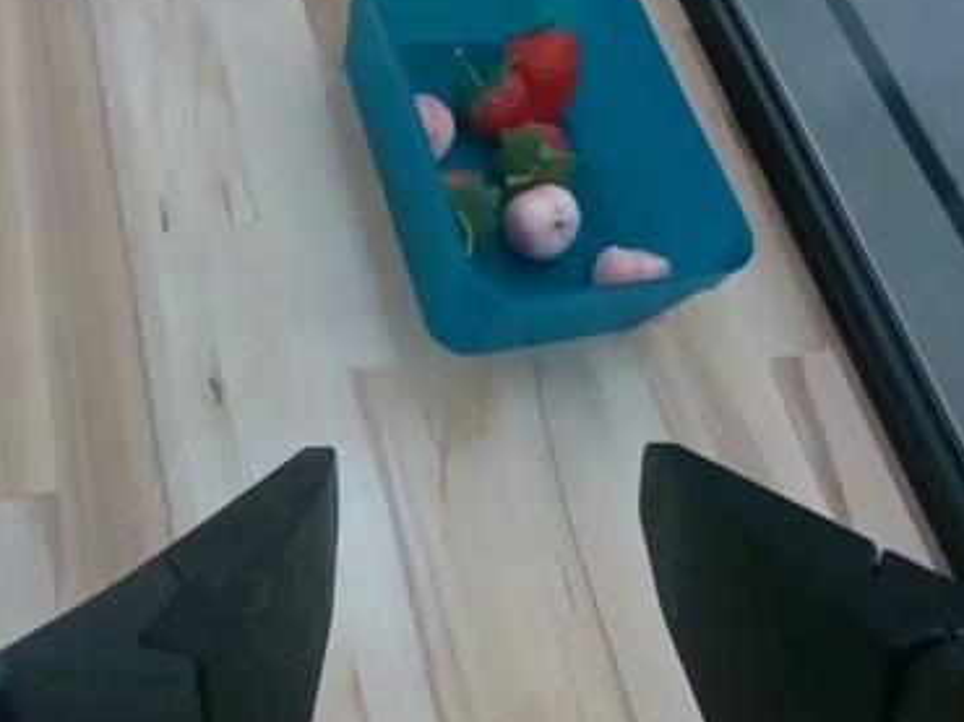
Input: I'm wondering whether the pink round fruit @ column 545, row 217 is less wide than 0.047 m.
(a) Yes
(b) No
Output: (a)
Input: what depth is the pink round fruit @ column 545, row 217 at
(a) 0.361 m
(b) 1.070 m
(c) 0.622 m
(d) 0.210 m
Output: (a)
